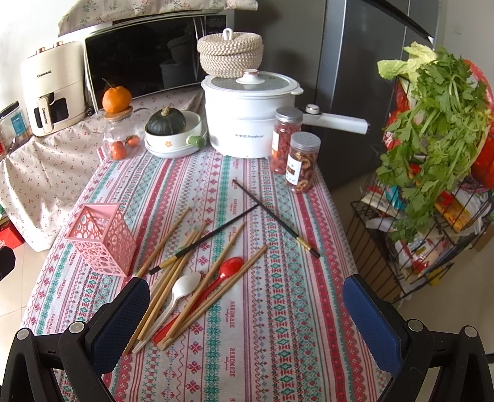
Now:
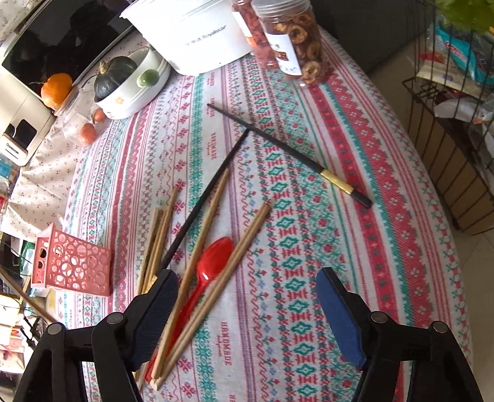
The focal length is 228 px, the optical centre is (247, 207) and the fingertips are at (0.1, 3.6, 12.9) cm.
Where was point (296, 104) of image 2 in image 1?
[288, 200]
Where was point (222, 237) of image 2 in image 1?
[236, 256]
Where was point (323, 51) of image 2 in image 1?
[312, 175]
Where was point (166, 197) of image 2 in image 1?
[197, 225]
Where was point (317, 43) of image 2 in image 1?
[312, 171]
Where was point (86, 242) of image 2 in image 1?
[128, 230]
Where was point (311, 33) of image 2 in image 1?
[311, 165]
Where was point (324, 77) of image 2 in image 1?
[306, 189]
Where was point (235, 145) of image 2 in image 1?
[249, 211]
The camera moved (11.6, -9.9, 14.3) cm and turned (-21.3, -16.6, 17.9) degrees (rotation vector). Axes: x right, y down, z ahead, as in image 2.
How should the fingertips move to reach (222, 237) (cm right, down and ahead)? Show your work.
In image 1: (236, 256)
Lens distortion: small
Without the rotation = (236, 256) rotated by (21.3, 16.6, -17.9) degrees = (305, 162)
Shift in x = 305 − 222 = 83 px
Pixels from centre = 305 − 247 = 58 px
Depth = (focal length × move right − pixels from centre × move ahead) / shift = (228 × 11.6 − 58 × 14.3) / 83 = (2644.8 − 829.4) / 83 = 1815.4 / 83 = 21.9 cm
Right of the camera = (x − centre x) × depth / focal length = (222 − 247) × 21.9 / 228 = -2.4 cm
Down from the camera = (y − centre y) × depth / focal length = (237 − 207) × 21.9 / 228 = 2.9 cm
Offset = (right, down, depth) − fingertips = (-2.4, 2.9, 21.9) − (0.1, 3.6, 12.9) = (-2.5, -0.7, 9.0) cm
Between the fingers? no
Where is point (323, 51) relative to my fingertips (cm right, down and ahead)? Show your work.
In image 1: (312, 175)
Lens distortion: too large to triangulate
Estimated depth ≈ 20.7 cm
Right of the camera ≈ 8.8 cm
Down from the camera ≈ -18.2 cm
Offset = (right, down, depth) − fingertips = (8.8, -18.2, 20.7) − (0.1, 3.6, 12.9) = (8.7, -21.8, 7.8) cm
Between the fingers? no
